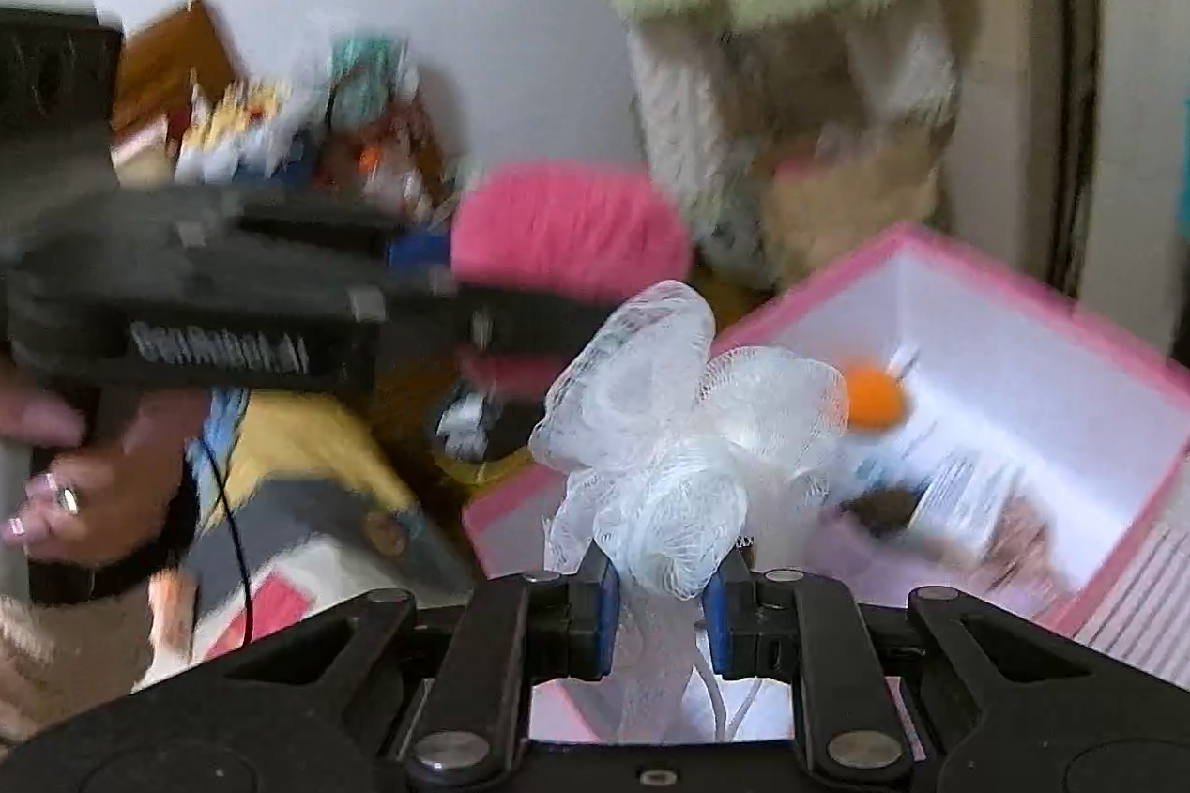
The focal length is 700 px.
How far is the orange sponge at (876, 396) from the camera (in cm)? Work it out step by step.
Physical size ≈ 3.9 cm
Opposite edges: (872, 365), (881, 430)
Size in the image = √((881 − 872)² + (430 − 365)²) = 66 px
Depth = focal length × physical size ÷ size in the image = 700 × 3.9 ÷ 66 = 41.4 cm
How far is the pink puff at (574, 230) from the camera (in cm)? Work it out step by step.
Physical size ≈ 6.2 cm
Opposite edges: (456, 216), (690, 244)
Size in the image = √((690 − 456)² + (244 − 216)²) = 236 px
Depth = focal length × physical size ÷ size in the image = 700 × 6.2 ÷ 236 = 18.4 cm
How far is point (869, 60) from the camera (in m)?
1.07
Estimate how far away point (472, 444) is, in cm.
108.0
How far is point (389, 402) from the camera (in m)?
1.14
